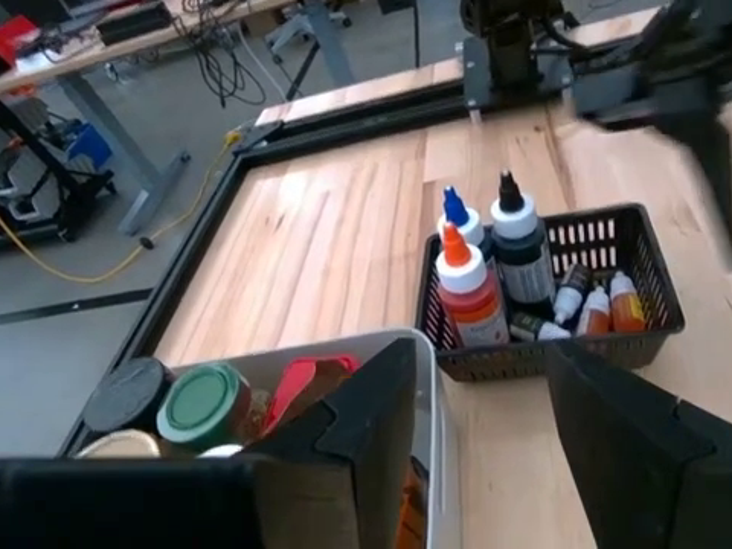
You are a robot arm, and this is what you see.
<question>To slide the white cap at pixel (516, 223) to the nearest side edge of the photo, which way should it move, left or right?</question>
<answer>Right</answer>
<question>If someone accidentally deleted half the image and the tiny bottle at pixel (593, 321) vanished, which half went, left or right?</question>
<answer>Right</answer>
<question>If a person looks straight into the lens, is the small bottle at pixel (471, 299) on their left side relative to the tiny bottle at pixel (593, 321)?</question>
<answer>No</answer>
